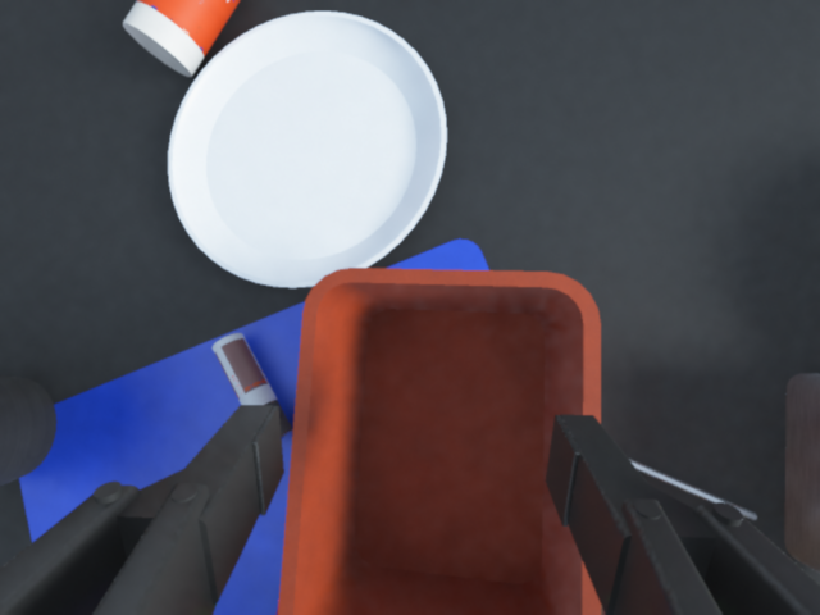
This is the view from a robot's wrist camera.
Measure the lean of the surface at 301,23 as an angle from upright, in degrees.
49
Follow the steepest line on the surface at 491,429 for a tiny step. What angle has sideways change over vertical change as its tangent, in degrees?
90
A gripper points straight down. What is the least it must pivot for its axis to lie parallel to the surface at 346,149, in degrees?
90
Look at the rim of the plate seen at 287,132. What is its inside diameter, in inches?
7
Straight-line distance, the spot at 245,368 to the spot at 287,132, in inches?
6
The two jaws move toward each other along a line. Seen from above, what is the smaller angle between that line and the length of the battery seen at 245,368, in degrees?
57
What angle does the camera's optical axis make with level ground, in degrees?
79
